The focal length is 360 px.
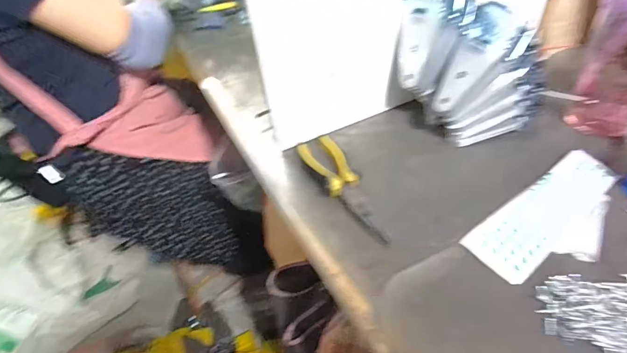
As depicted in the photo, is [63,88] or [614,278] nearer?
[614,278]

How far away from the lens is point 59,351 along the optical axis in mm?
1063

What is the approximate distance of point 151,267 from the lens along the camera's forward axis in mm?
1384

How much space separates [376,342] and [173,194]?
0.656 meters

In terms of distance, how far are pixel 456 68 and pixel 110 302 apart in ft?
3.584

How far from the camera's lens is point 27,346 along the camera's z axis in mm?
977

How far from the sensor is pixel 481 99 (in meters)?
0.463

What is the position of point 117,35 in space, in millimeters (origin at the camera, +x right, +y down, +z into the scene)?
(-344, -248, 680)

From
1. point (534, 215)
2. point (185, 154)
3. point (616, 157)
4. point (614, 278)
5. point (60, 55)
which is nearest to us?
point (614, 278)

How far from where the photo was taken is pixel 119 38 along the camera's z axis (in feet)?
2.246

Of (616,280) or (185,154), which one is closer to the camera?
(616,280)

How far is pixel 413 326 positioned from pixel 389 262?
0.225 feet

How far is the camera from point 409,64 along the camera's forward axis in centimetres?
49.2

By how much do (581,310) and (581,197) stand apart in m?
0.149

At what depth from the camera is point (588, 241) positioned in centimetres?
35.6

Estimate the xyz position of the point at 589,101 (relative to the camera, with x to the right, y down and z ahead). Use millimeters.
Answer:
(380, -103, 473)

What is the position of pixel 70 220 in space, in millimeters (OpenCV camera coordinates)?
(-923, 170, 1467)

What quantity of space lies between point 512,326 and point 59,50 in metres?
0.801

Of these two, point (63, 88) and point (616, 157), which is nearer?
point (616, 157)

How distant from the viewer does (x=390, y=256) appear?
1.234 ft

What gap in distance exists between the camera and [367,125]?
21.49 inches

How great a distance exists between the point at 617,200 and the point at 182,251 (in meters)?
0.855

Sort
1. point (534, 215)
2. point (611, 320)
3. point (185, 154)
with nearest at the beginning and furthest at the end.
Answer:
1. point (611, 320)
2. point (534, 215)
3. point (185, 154)
